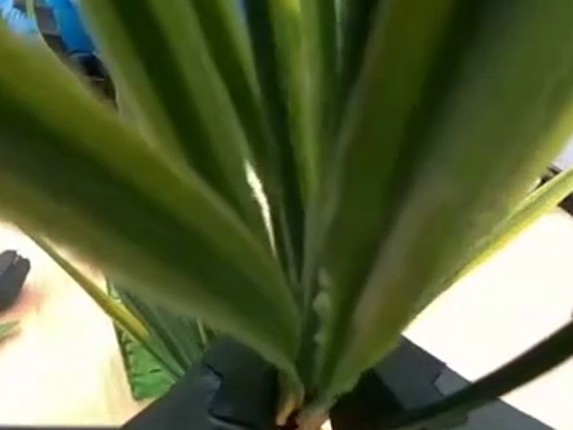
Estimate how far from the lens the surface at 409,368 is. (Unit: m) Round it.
0.07
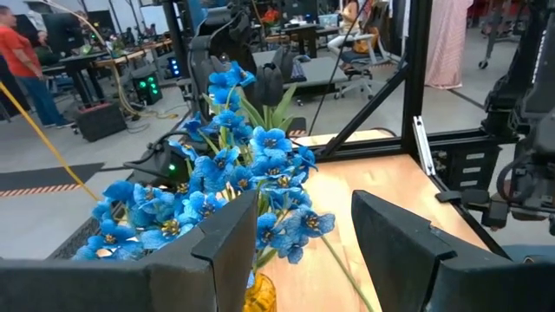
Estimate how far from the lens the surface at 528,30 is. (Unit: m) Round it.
0.61
